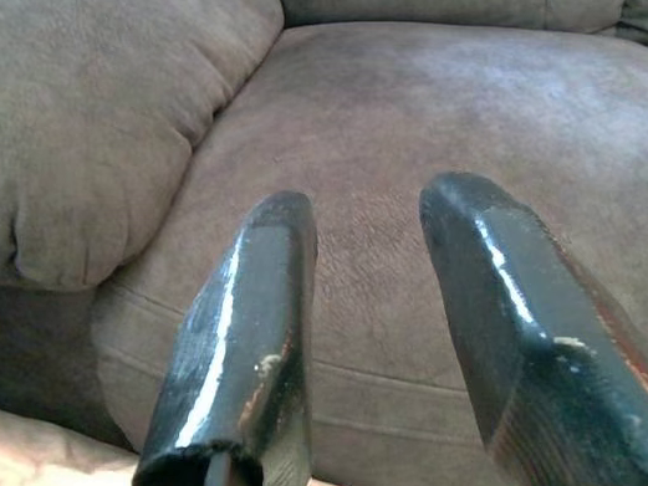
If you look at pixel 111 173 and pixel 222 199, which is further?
pixel 222 199

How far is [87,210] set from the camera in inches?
10.24

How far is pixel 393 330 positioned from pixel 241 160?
0.16m

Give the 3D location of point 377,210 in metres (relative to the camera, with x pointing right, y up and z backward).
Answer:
(0.035, 0.022, -0.330)

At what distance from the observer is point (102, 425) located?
0.38 meters

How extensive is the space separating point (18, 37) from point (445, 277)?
284mm

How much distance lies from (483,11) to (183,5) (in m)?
0.40

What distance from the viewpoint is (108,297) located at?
0.32m

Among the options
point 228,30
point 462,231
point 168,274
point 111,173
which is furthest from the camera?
point 228,30

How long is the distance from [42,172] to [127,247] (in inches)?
2.54

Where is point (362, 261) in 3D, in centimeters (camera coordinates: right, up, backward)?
(2.4, -1.1, -31.2)

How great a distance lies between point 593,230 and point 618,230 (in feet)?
0.05

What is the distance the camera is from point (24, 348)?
35.2cm

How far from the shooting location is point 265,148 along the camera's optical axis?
1.226 ft

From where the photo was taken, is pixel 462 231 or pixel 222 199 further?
pixel 222 199

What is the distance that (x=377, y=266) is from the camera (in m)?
0.31

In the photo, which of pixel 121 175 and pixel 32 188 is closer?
pixel 32 188

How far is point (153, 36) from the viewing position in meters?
0.35

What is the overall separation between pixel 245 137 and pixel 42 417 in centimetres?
27.5

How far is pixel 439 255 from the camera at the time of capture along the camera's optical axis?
9.4cm

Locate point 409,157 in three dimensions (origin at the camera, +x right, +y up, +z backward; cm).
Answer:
(6.2, 6.2, -35.9)

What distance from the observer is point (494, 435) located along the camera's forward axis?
7.5cm

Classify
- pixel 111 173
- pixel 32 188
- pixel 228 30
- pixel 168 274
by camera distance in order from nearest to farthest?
1. pixel 32 188
2. pixel 111 173
3. pixel 168 274
4. pixel 228 30
